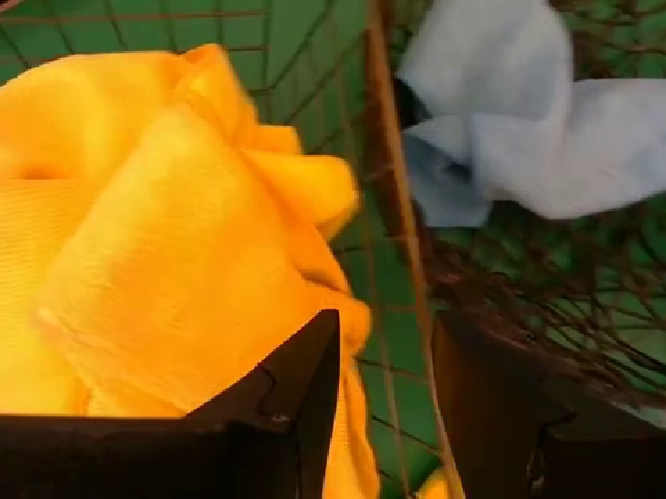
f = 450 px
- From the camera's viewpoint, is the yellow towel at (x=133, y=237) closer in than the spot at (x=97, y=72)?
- yes
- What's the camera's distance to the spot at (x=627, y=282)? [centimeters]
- 32.2 cm
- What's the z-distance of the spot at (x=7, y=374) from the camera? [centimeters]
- 15.7 cm
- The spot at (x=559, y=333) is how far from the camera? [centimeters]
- 29.6 cm
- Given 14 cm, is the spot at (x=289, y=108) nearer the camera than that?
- no
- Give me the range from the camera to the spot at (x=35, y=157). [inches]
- 6.8 in
